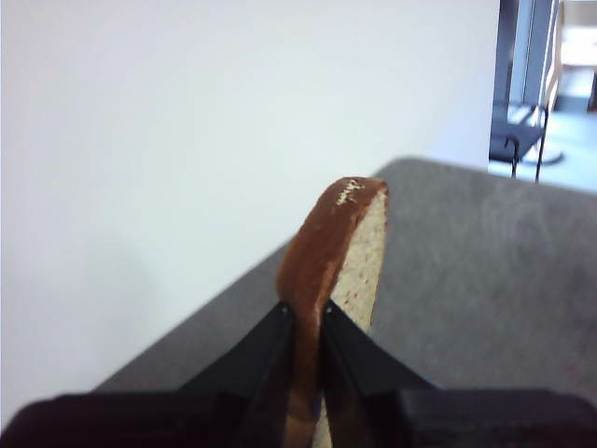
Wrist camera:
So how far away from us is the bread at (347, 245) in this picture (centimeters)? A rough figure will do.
around 12 centimeters

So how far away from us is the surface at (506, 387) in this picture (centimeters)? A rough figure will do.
around 55 centimeters

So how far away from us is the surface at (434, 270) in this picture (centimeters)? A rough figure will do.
around 76 centimeters

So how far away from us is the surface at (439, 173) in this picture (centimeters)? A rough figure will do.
around 105 centimeters

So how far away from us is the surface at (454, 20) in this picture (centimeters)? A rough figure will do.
around 120 centimeters

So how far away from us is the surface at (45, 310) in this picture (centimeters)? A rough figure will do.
around 56 centimeters

